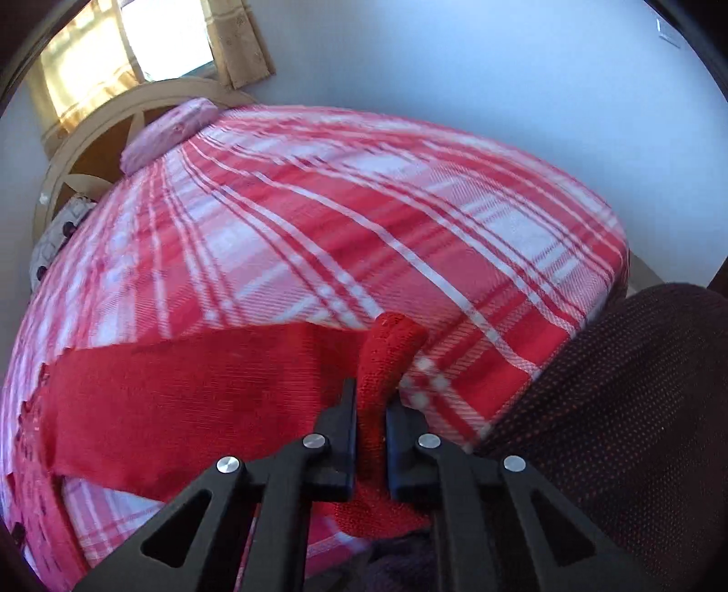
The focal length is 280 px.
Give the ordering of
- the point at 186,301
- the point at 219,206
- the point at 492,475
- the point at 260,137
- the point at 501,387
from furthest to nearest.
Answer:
1. the point at 260,137
2. the point at 219,206
3. the point at 186,301
4. the point at 501,387
5. the point at 492,475

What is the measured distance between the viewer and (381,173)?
26.5 centimetres

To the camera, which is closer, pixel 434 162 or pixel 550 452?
pixel 550 452

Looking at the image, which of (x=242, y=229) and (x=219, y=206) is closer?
(x=242, y=229)

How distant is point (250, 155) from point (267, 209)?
11.22 inches

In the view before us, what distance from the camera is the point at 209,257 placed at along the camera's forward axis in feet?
0.760

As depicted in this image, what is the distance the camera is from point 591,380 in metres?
0.112

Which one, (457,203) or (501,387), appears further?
(457,203)

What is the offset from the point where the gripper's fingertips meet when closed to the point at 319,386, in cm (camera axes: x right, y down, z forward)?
(-2.6, 0.1, 1.1)

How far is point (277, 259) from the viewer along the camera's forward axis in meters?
0.203

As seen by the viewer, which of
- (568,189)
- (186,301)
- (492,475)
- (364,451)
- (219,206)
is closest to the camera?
(492,475)

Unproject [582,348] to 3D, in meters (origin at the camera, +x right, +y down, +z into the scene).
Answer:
(0.128, 0.020, 0.129)

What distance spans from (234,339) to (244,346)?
0.41 inches

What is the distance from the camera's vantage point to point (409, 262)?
184mm

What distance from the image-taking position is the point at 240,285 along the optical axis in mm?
194

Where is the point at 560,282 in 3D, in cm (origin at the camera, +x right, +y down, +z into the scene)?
(14.1, -2.3, 16.7)

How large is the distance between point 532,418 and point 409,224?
159 millimetres

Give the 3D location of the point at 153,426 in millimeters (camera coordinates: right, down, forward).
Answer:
(-143, 75, 135)

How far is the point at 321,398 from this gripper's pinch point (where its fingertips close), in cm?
2.6

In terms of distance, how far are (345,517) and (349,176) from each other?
0.290 metres

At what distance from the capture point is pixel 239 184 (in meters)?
0.343

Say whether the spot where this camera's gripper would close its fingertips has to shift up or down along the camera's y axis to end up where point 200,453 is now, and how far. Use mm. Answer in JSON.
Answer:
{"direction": "down", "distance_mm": 45}

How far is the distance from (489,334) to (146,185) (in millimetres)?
947

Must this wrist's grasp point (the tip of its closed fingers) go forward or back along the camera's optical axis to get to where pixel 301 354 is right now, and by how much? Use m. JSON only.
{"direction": "forward", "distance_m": 0.022}

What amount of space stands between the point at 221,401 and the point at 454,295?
0.154 meters

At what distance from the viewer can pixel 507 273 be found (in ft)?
0.567

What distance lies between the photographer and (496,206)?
0.214 meters
